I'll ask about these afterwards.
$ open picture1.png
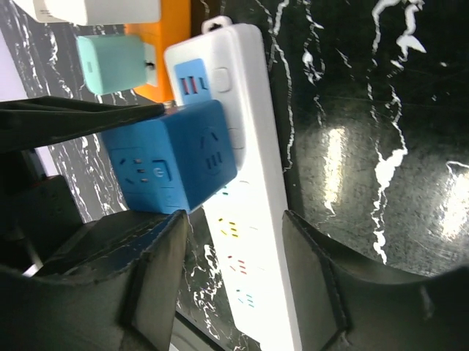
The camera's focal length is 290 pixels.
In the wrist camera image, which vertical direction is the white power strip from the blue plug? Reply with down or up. Up
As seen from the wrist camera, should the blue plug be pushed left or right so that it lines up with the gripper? Right
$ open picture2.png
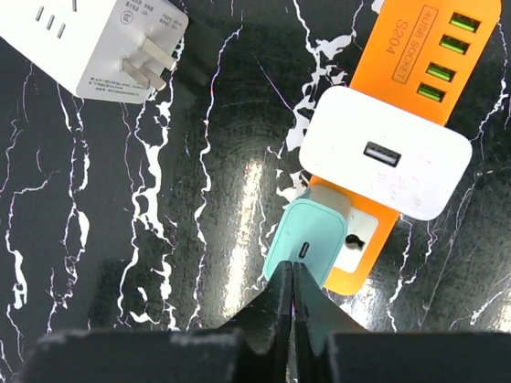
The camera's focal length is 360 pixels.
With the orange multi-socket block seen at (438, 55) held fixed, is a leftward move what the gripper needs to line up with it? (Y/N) N
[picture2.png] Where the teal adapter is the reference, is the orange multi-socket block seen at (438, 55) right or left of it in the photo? Right
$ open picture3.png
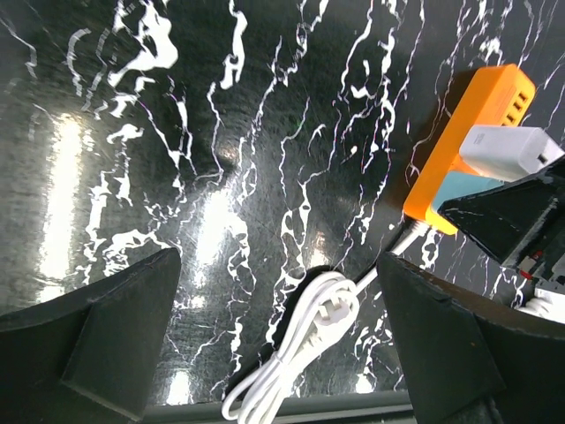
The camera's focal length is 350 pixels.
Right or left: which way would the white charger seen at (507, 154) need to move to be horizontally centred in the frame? Left
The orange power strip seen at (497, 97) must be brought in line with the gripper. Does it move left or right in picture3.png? Left
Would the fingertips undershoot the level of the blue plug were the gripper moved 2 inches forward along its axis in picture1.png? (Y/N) N
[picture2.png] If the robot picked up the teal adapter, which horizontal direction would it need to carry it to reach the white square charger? Right
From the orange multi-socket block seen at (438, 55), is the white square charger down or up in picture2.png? Down
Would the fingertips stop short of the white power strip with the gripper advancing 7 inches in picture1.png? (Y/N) N
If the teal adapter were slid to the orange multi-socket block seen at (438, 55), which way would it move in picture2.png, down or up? Up
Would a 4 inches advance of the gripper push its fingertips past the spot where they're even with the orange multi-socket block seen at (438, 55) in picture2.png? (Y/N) Y
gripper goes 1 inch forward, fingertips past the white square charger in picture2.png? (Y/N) Y
